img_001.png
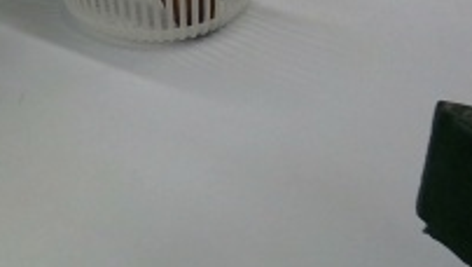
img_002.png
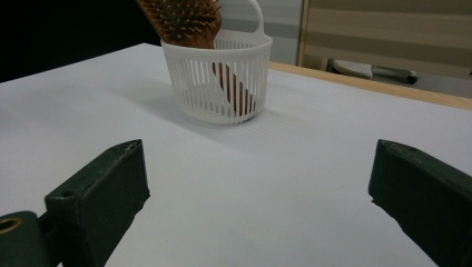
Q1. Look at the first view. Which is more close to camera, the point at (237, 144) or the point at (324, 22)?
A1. The point at (237, 144).

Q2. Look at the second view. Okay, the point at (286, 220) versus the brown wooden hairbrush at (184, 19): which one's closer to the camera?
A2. The point at (286, 220).

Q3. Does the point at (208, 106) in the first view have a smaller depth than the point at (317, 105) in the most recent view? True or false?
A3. True.

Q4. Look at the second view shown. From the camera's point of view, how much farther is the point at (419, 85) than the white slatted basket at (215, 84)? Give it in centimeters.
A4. 147.4 cm.

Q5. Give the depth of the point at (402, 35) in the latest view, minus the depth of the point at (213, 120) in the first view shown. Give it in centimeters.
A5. 90.4 cm.

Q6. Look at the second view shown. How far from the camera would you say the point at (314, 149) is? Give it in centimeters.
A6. 26.2 cm.

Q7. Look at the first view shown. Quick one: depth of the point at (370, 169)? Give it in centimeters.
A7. 22.8 cm.

